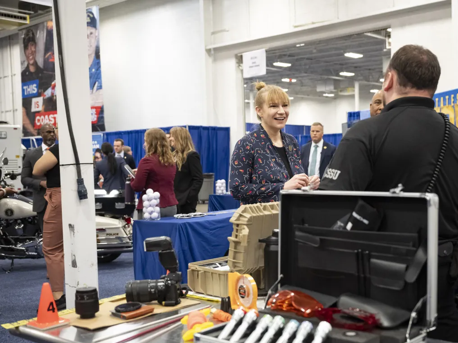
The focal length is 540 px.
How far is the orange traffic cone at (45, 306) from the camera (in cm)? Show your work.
Opposite edges: (47, 282), (47, 329)
Physical span ~ 13.4 cm
Span in pixels = 329 - 282 = 47 px
Distance = focal length * physical span / span in pixels = 540 * 13.4 / 47 = 154.0 cm
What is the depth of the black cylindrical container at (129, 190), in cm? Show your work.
Opposite edges: (129, 176), (130, 204)
Physical span ~ 29.7 cm
Span in pixels = sqrt((130 - 129)**2 + (204 - 176)**2) = 28 px
Distance = focal length * physical span / span in pixels = 540 * 29.7 / 28 = 572.8 cm
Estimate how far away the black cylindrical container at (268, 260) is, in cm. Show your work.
Opposite edges: (268, 236), (268, 291)
Physical span ~ 18.5 cm
Span in pixels = 291 - 236 = 55 px
Distance = focal length * physical span / span in pixels = 540 * 18.5 / 55 = 181.6 cm
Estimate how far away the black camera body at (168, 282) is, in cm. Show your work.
Opposite edges: (162, 236), (163, 305)
Physical span ~ 22.1 cm
Span in pixels = sqrt((163 - 162)**2 + (305 - 236)**2) = 69 px
Distance = focal length * physical span / span in pixels = 540 * 22.1 / 69 = 173.0 cm
